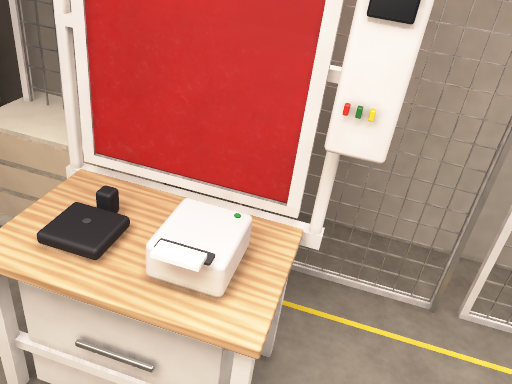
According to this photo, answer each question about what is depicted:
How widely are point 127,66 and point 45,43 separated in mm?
2113

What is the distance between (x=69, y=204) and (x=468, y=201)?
2681mm

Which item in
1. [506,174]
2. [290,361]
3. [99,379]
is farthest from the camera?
[506,174]

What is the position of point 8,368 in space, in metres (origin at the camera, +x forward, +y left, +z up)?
(2.139, 1.148, -0.819)

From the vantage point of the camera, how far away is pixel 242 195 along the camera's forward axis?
2169 millimetres

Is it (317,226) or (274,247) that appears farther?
(317,226)

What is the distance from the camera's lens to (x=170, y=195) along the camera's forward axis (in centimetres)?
228.4

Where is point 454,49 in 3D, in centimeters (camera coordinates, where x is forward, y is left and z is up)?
(287.8, -123.9, 89.0)

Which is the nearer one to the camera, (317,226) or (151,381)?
(151,381)

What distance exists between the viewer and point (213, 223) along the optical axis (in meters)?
1.846

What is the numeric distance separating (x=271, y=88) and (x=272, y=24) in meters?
0.250

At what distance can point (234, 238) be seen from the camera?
178.1 centimetres

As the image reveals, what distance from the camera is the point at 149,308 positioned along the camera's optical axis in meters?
1.653

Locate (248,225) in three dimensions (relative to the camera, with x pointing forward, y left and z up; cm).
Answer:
(188.6, 3.1, -13.7)

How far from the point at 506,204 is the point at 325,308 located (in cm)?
151.9

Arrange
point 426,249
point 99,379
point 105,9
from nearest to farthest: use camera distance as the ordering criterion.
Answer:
point 105,9 < point 99,379 < point 426,249

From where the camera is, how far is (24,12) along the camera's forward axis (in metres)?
3.613

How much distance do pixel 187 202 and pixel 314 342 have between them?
1276 mm

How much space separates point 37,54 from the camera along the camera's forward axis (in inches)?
148.30

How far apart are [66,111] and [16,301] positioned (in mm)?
1198

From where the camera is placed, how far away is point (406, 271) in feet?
10.951

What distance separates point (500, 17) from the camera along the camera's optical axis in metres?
2.726

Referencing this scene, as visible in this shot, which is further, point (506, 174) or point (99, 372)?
point (506, 174)
